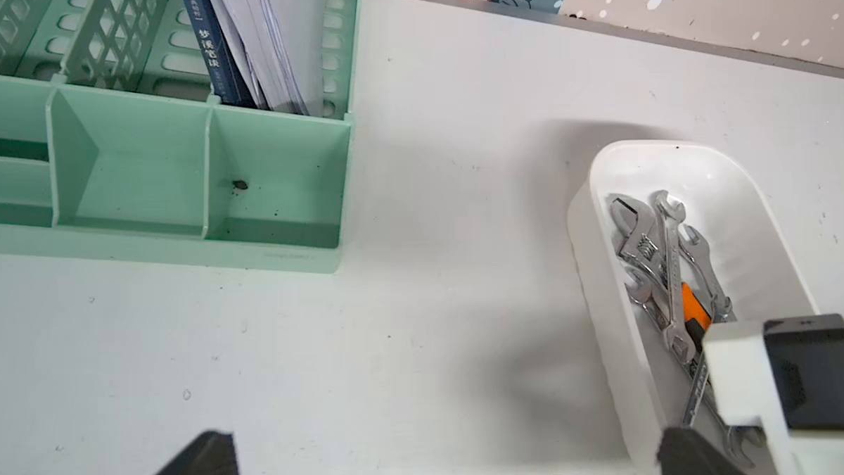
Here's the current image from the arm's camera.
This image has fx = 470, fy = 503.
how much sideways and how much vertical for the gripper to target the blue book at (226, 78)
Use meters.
left: 0.131 and up: 0.011
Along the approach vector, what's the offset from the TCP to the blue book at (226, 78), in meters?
0.212
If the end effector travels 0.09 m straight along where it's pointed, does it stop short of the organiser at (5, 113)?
yes
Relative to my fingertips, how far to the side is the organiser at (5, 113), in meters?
left: 0.264
